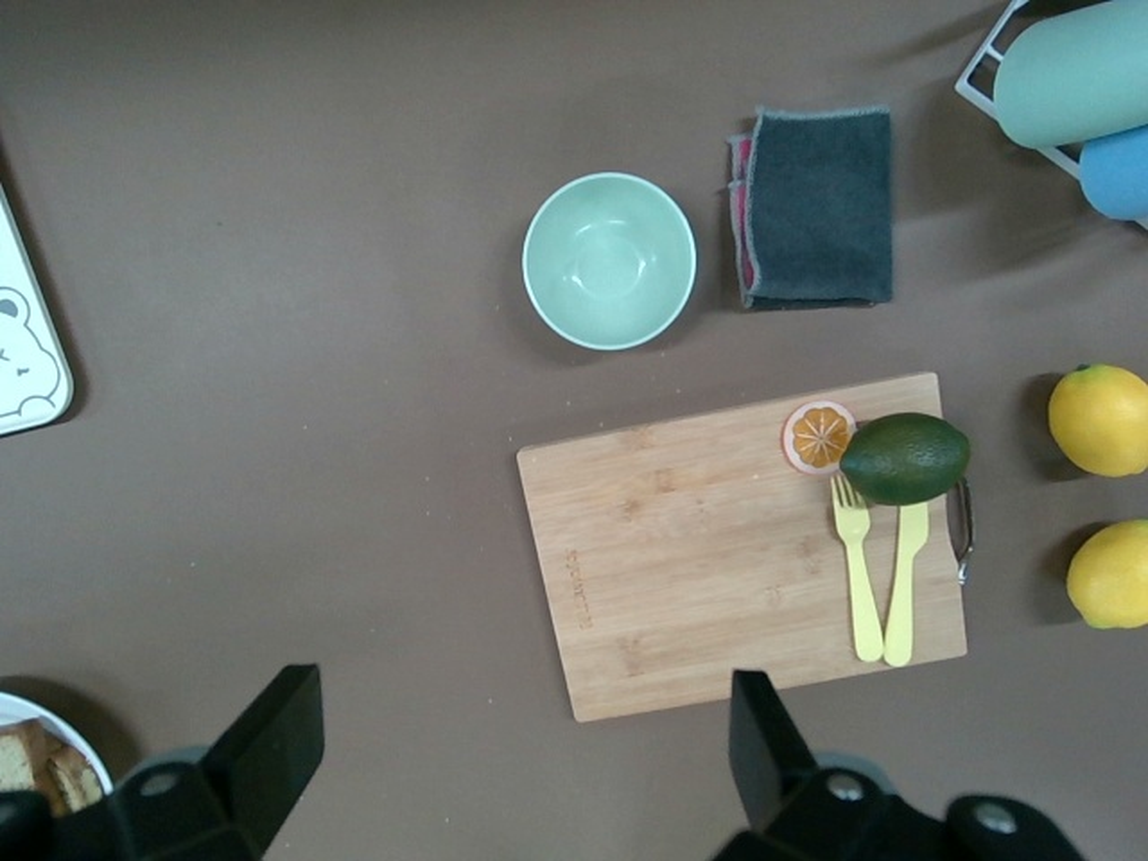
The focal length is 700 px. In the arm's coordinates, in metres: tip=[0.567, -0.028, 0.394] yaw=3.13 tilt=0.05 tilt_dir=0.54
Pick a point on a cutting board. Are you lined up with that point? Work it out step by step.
Cutting board: at (691, 555)
Where the gripper would land: (580, 440)
Gap right in the image ≈ 0.088 m
Gap up in the image ≈ -0.093 m
Image right, in the arm's axes = (cos(yaw), sin(yaw)) = (cos(3.13), sin(3.13)) = (-1.000, 0.012)
Image up, in the arm's axes = (-sin(yaw), cos(yaw)) = (-0.012, -1.000)
Move = gap right × image right + gap up × image up = 0.088 × (-1.000, 0.012) + (-0.093) × (-0.012, -1.000) = (-0.087, 0.094) m
New position = tip + move = (0.567, -0.028) + (-0.087, 0.094) = (0.480, 0.066) m
Distance to move = √((-0.087)² + 0.094²) = 0.128 m
Lined up (within 0.02 m)? 0.128 ≥ 0.02, so no
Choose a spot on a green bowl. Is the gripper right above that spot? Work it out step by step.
Green bowl: at (607, 252)
Where the gripper would land: (580, 440)
Gap right in the image ≈ 0.022 m
Gap up in the image ≈ 0.143 m
Image right, in the arm's axes = (cos(yaw), sin(yaw)) = (cos(3.13), sin(3.13)) = (-1.000, 0.012)
Image up, in the arm's axes = (-sin(yaw), cos(yaw)) = (-0.012, -1.000)
Move = gap right × image right + gap up × image up = 0.022 × (-1.000, 0.012) + 0.143 × (-0.012, -1.000) = (-0.024, -0.143) m
New position = tip + move = (0.567, -0.028) + (-0.024, -0.143) = (0.543, -0.171) m
Distance to move = √((-0.024)² + (-0.143)²) = 0.145 m
Lined up (within 0.02 m)? 0.145 ≥ 0.02, so no
